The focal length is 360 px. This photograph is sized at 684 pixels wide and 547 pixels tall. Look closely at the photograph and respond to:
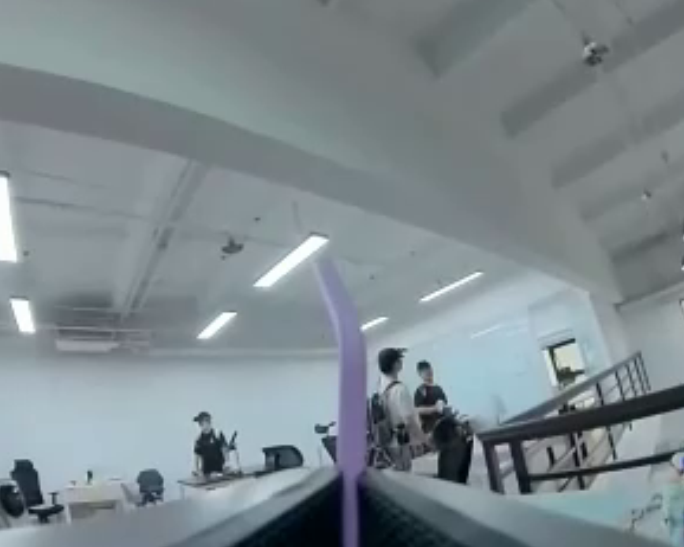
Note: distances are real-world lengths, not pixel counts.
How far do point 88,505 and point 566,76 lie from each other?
311.70 inches

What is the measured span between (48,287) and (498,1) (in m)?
6.334

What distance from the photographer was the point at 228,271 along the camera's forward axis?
565.1 centimetres

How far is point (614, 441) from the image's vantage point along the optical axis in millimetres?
3057

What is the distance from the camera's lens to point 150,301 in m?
6.075

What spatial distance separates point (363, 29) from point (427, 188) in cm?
136.0

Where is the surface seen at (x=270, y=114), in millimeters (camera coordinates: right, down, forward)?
(-272, -602, 1305)

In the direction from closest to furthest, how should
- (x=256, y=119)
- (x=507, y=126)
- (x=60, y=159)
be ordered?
(x=256, y=119), (x=60, y=159), (x=507, y=126)

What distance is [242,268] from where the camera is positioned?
564.4 cm

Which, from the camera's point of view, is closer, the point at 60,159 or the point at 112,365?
the point at 60,159

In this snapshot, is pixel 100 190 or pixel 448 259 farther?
pixel 448 259

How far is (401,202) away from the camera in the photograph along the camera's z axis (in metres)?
1.811

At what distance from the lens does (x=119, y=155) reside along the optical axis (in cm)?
288.4

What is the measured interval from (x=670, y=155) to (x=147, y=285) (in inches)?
316.89

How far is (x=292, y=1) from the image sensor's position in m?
1.803

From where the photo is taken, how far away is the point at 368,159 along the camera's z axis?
5.235ft

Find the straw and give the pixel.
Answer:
[351,406]

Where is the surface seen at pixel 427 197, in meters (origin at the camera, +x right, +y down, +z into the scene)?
(0.439, -0.398, 1.818)
